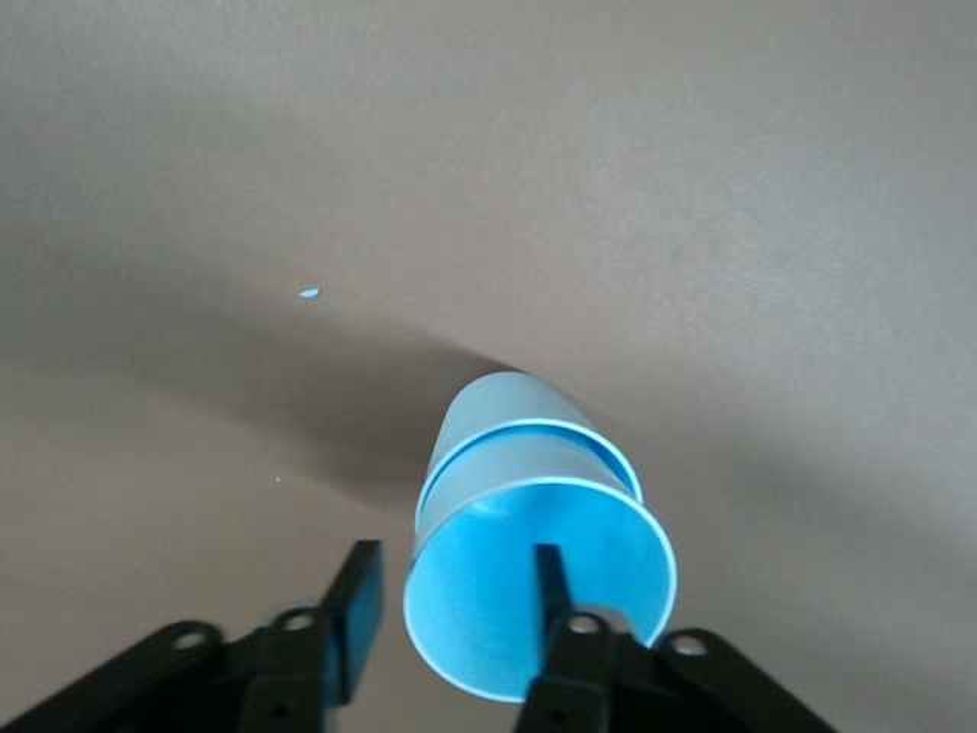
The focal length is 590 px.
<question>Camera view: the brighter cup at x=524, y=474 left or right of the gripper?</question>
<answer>Right.</answer>
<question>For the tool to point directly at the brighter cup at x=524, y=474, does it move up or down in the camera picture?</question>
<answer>Up.</answer>
